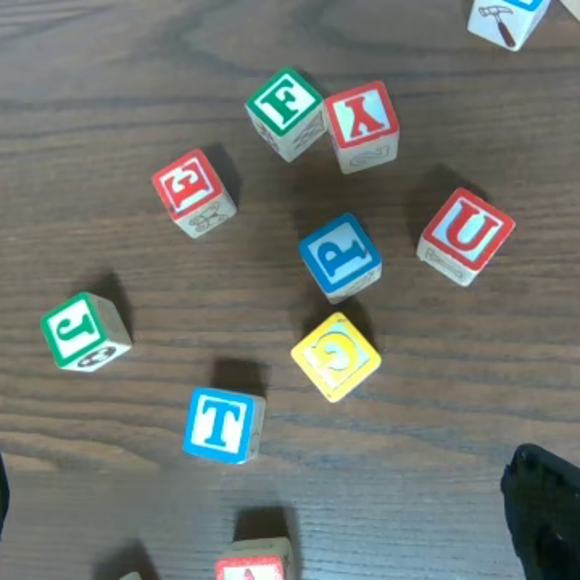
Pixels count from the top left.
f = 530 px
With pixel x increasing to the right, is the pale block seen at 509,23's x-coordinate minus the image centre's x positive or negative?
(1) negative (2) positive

2

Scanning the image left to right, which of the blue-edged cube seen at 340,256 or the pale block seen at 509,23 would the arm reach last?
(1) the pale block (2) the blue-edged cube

1

